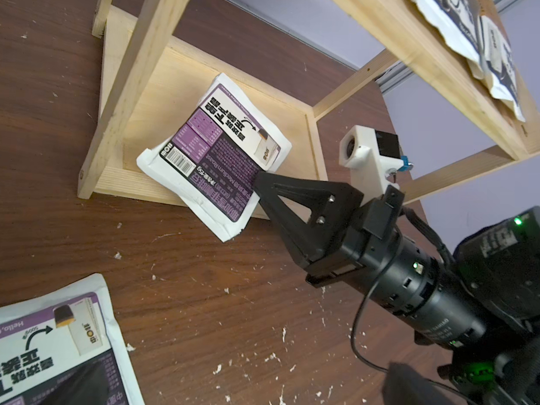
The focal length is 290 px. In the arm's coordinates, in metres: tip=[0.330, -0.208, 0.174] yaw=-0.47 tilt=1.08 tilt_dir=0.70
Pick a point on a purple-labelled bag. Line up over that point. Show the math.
Purple-labelled bag: at (214, 153)
Going straight down, the gripper lands at: (112, 360)
Gap right in the picture: about 0.032 m
Gap up in the picture: about 0.135 m
Picture right, in the arm's axes = (cos(yaw), sin(yaw)) = (cos(-0.47), sin(-0.47)) = (0.892, -0.453)
Picture up, in the arm's axes = (-sin(yaw), cos(yaw)) = (0.453, 0.892)
Move = gap right * picture right + gap up * picture up = 0.032 * (0.892, -0.453) + 0.135 * (0.453, 0.892) = (0.090, 0.106) m
Target = tip + move = (0.330, -0.208) + (0.090, 0.106) = (0.420, -0.102) m
Length of the move = sqrt(0.090^2 + 0.106^2) = 0.139 m
Lined up to begin with (within 0.02 m)? 0.139 >= 0.02, so no
